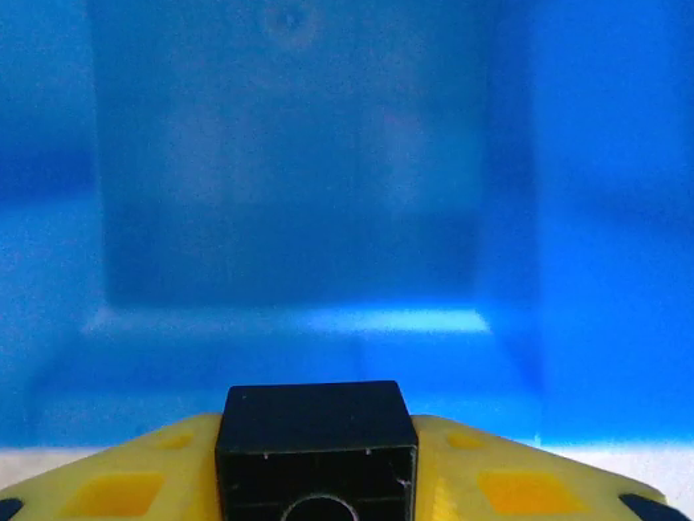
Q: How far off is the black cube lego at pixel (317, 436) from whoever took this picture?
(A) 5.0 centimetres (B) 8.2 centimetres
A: (B)
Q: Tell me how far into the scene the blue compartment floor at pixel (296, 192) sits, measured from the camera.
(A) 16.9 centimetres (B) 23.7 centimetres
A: (A)
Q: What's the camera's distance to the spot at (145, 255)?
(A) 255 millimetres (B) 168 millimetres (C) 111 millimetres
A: (B)
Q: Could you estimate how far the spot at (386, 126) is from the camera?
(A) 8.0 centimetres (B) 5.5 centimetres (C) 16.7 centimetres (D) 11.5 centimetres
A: (C)
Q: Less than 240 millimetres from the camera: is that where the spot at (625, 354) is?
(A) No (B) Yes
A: (B)
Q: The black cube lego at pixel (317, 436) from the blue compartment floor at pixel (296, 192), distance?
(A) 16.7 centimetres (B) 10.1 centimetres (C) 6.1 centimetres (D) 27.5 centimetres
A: (B)
